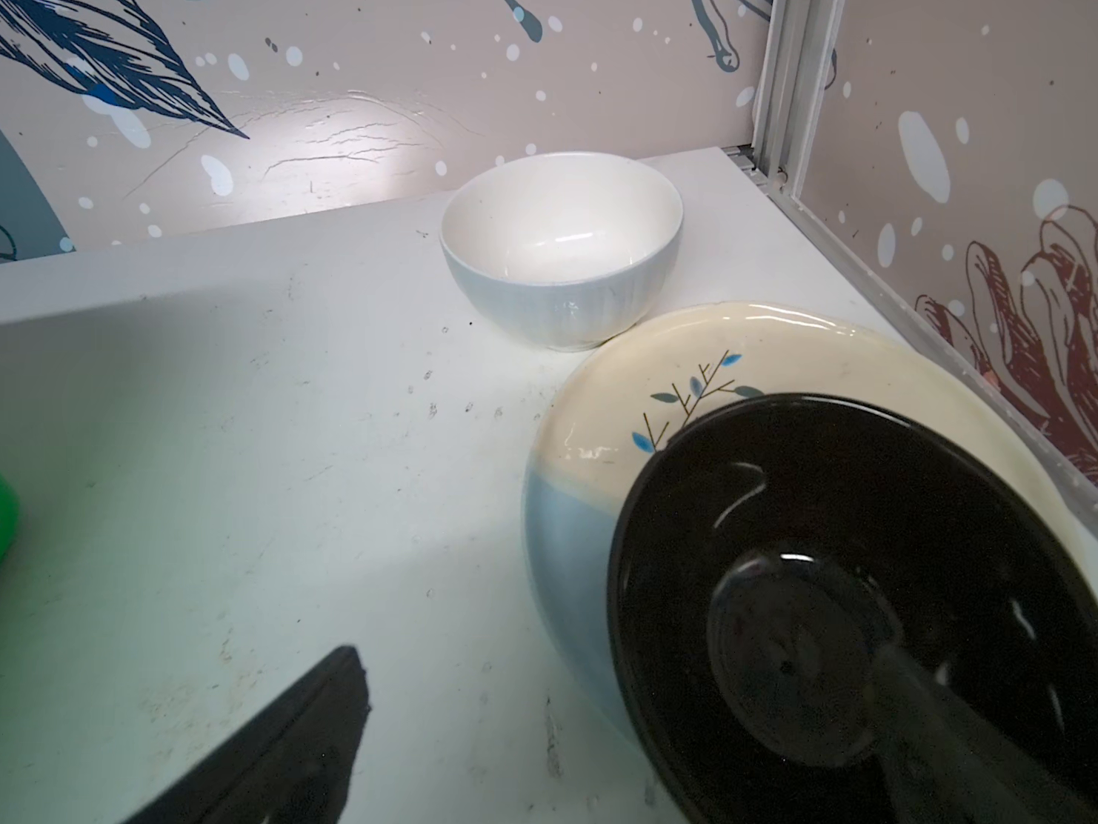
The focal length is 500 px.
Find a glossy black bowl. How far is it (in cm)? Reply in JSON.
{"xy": [817, 536], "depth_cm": 16.8}
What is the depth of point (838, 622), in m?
0.156
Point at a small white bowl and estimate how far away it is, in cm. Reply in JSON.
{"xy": [561, 230], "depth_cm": 31.2}
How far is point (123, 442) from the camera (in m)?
0.235
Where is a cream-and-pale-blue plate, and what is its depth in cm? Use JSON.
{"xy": [719, 353], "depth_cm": 25.9}
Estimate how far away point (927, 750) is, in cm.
7.8
